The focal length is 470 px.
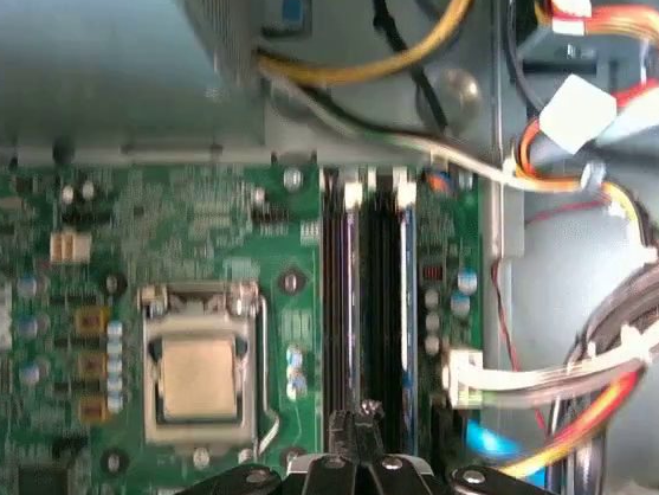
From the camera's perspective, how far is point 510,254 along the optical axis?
20.6 centimetres

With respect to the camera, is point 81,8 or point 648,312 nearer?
point 81,8

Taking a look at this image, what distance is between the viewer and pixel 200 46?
0.100 meters

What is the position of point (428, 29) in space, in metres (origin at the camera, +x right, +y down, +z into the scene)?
(0.045, -0.098, 0.210)

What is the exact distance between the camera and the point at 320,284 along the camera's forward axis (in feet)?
0.648

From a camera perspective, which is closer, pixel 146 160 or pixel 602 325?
pixel 602 325

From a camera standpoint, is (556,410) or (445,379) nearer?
(556,410)

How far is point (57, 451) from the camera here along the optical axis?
19.4 cm

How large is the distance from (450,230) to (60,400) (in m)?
0.180

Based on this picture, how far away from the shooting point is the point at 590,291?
8.60 inches

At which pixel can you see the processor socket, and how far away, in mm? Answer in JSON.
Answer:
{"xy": [199, 374], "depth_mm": 192}

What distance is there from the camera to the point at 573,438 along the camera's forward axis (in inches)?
5.88

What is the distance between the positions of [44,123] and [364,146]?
12.4 cm

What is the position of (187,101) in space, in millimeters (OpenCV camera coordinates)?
(-42, -43, 138)

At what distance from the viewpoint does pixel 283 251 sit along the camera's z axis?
0.198m

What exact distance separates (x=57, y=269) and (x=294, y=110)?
122 mm

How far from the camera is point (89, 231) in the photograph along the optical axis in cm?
19.4

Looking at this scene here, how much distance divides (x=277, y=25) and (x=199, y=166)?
7.3cm
